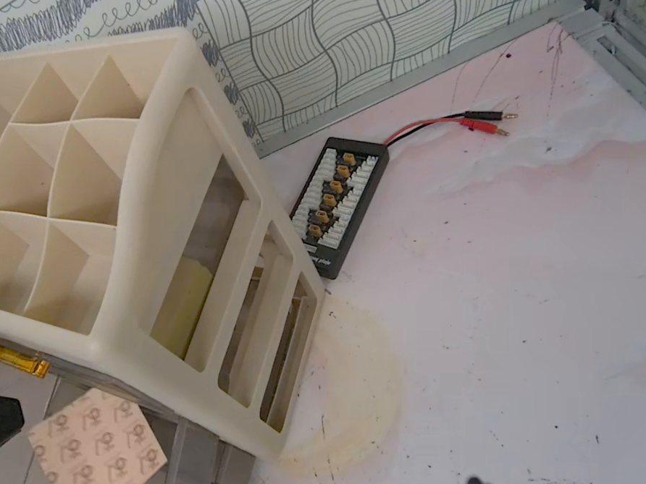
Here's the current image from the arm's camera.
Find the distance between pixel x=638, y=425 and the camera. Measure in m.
0.373m
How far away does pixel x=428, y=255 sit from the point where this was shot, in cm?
47.0cm
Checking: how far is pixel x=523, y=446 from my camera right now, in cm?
38.0cm
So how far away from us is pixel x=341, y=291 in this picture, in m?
0.473m
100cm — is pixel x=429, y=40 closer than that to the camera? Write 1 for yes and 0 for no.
1
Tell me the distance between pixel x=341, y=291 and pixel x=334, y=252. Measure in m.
0.034m
